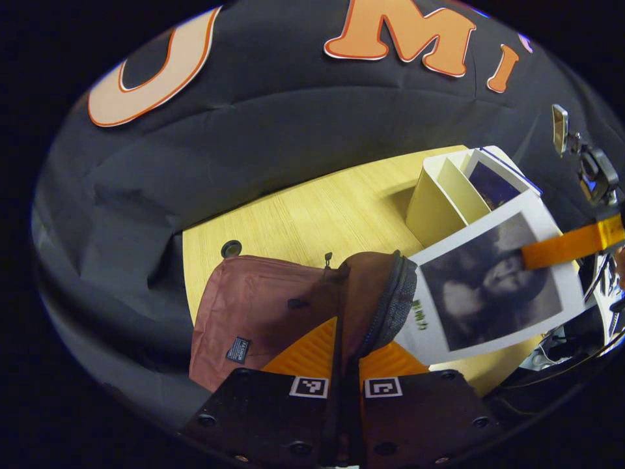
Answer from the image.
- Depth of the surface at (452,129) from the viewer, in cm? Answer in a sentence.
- It's about 51.8 cm away.
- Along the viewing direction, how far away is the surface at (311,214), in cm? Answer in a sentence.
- It's 53.9 cm away.
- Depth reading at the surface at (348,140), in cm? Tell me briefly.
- Approximately 45.7 cm.
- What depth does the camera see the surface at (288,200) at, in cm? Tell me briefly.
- Close to 57.2 cm.
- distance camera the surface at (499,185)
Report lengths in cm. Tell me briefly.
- Roughly 28.1 cm from the viewpoint.
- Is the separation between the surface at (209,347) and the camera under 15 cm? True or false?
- false
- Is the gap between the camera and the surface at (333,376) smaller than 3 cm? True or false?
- false
